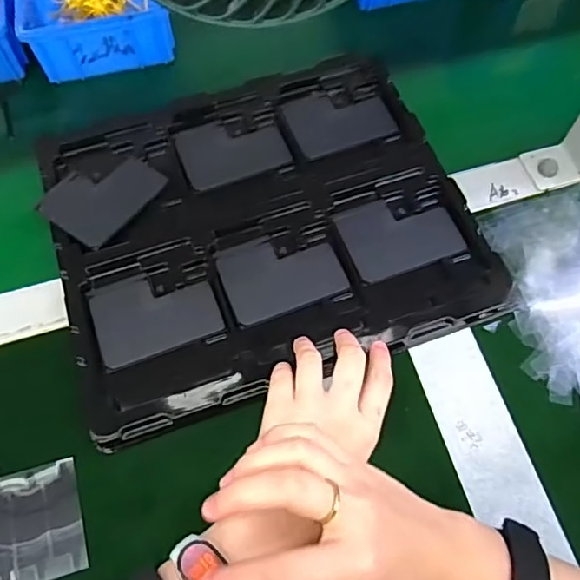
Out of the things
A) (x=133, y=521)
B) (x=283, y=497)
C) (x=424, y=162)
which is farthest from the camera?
(x=424, y=162)

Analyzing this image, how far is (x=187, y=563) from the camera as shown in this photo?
0.905ft

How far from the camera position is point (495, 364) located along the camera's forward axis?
41.7 centimetres

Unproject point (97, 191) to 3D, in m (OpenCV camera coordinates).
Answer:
(-0.160, -0.082, 0.463)

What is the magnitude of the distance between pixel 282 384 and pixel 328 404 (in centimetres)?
3.6

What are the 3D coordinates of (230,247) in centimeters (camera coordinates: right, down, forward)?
(-4.7, -3.4, 44.5)

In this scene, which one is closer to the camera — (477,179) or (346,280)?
(346,280)

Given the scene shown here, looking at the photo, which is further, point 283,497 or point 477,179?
point 477,179

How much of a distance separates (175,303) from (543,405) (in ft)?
0.922

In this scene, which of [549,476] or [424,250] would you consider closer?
[549,476]

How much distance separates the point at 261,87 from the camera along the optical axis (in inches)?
20.52

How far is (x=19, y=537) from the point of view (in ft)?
1.184

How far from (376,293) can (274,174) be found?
0.455 ft

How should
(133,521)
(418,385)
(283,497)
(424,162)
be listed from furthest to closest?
(424,162) > (418,385) > (133,521) > (283,497)

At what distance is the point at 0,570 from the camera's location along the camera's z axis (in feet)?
1.152

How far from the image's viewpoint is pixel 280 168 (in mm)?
482

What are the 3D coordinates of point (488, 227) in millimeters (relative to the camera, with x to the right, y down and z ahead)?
(167, -53, 470)

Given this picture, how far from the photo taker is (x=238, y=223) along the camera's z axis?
1.490 feet

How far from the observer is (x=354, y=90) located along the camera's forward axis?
1.720 feet

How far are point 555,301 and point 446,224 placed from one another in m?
0.103

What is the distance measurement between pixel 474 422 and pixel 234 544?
0.197 meters

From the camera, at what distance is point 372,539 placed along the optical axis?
10.03 inches

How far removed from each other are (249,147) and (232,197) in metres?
0.057
